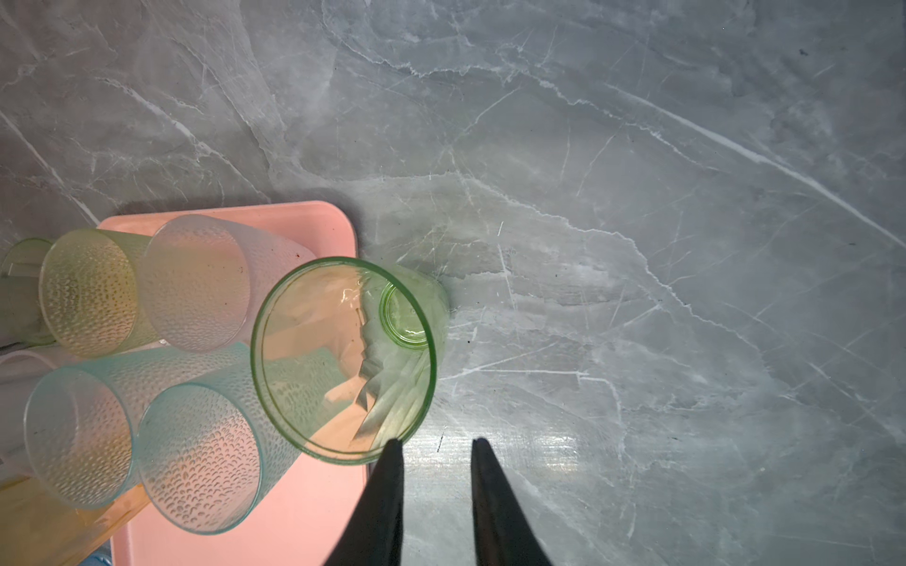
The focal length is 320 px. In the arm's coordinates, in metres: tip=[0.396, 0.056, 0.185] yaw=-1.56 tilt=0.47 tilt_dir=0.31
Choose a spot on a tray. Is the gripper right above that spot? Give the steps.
Tray: pixel (318, 515)
Where the gripper would land: (476, 337)
Error right in the image ≈ -0.143 m
Error up in the image ≈ -0.158 m
Image right, in the arm's axes = (cos(yaw), sin(yaw)) = (cos(-1.56), sin(-1.56)) = (0.011, -1.000)
Image up, in the arm's axes = (-sin(yaw), cos(yaw)) = (1.000, 0.011)
Move = error right · image right + error up · image up = -0.143 · (0.011, -1.000) + (-0.158) · (1.000, 0.011) = (-0.160, 0.141) m
Target = tip + move = (0.396, 0.056) + (-0.160, 0.141) = (0.236, 0.197) m
Distance to move = √((-0.160)² + 0.141²) = 0.213 m
Lined up (within 0.02 m)? 0.213 ≥ 0.02, so no
